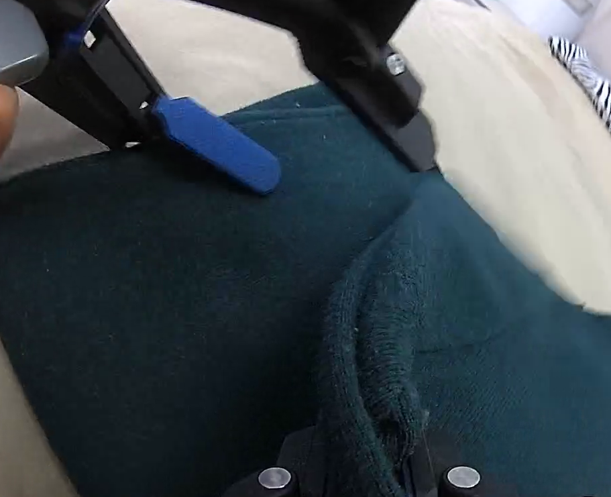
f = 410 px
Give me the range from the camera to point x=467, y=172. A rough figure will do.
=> 317 mm
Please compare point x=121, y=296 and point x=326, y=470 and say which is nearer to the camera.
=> Point x=326, y=470
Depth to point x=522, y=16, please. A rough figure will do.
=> 1489 mm
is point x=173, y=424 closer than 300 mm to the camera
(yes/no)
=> Yes
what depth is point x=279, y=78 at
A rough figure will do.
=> 264 mm
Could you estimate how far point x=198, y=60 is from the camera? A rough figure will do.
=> 237 mm
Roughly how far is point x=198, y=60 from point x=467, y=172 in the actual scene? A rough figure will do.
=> 222 mm
